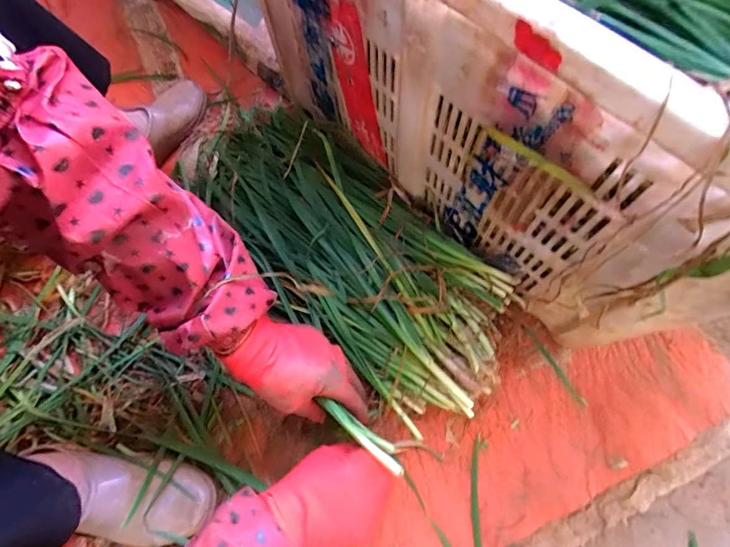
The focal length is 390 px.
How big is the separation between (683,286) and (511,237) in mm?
149

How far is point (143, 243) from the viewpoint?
0.275 m

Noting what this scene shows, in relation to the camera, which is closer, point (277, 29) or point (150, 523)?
point (150, 523)

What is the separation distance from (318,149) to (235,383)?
0.333 m

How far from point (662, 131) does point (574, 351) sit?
1.181ft

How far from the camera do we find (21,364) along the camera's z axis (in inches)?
19.35

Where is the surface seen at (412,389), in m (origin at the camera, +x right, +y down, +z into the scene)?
(0.054, 0.131, 0.435)

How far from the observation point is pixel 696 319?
29.9 cm

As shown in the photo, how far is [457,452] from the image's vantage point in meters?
0.449

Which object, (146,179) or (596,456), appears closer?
(146,179)

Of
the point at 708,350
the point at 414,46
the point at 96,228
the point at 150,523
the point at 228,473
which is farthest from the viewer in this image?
the point at 708,350

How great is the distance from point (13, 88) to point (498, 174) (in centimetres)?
33.8

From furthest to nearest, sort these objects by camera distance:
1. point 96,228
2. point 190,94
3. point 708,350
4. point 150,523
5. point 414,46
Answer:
point 190,94, point 708,350, point 150,523, point 414,46, point 96,228

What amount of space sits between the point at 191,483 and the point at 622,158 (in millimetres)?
490

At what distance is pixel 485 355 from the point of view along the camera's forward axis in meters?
0.401

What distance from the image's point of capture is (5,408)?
48.3cm

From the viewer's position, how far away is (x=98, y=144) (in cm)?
24.4

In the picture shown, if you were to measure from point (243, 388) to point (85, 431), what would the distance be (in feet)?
0.582

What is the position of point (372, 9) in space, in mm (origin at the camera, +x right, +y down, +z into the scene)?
(6, -222, 324)

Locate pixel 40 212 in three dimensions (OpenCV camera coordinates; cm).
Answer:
(-20.6, -3.9, 24.5)

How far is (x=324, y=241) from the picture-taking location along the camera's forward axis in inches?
18.41

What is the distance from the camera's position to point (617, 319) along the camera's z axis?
0.350 m
